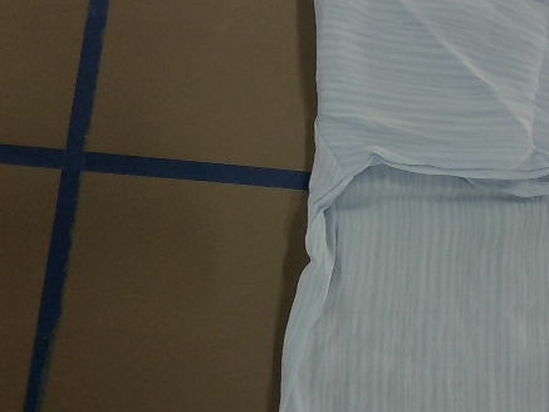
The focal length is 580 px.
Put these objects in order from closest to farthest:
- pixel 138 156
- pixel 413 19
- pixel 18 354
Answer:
pixel 18 354 < pixel 138 156 < pixel 413 19

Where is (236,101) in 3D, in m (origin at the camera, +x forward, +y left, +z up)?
(0.307, 0.020, 0.055)

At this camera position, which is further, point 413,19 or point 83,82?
point 413,19

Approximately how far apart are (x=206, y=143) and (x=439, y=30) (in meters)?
0.151

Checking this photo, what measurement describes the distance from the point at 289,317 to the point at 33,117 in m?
0.158

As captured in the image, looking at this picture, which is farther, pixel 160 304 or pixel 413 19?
pixel 413 19

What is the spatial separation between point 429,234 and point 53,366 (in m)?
0.191

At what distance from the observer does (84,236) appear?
0.938 feet

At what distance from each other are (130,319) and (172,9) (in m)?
0.162

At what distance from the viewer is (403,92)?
31.9cm

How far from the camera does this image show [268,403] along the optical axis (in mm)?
279

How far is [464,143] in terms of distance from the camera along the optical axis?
0.316 metres

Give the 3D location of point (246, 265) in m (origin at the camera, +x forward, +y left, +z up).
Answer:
(0.291, 0.013, -0.029)

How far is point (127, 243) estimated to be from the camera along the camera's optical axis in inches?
11.32

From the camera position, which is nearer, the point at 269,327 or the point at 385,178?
the point at 269,327

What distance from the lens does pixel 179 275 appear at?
0.287 metres

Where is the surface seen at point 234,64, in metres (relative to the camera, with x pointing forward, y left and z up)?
(0.312, 0.021, 0.075)

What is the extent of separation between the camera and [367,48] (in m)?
0.321

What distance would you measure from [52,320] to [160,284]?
49 mm

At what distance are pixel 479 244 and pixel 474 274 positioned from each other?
1.7cm

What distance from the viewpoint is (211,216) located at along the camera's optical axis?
0.295 meters

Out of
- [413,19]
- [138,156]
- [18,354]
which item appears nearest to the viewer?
[18,354]

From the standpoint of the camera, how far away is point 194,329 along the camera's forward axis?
0.282 metres
